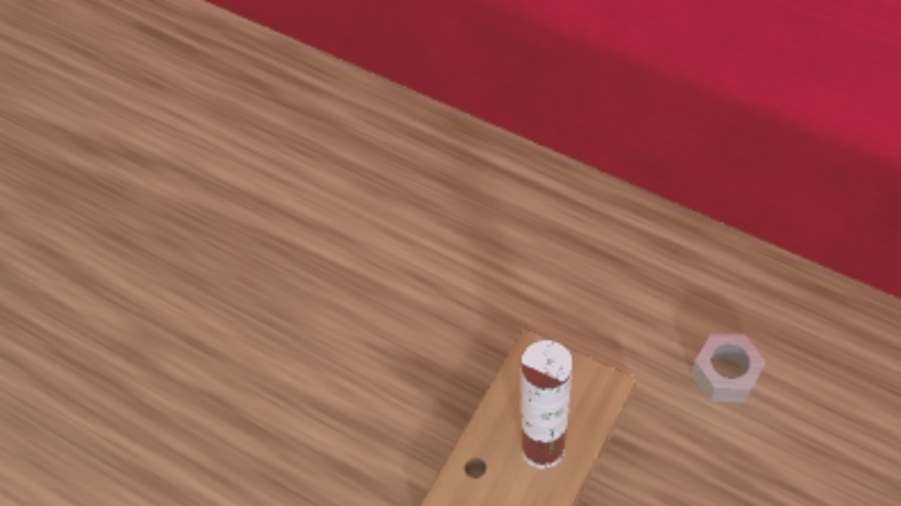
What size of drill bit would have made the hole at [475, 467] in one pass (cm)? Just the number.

0.7

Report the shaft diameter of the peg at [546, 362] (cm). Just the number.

1.3

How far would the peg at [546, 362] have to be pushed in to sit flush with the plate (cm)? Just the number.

5.6

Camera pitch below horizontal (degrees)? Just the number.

57

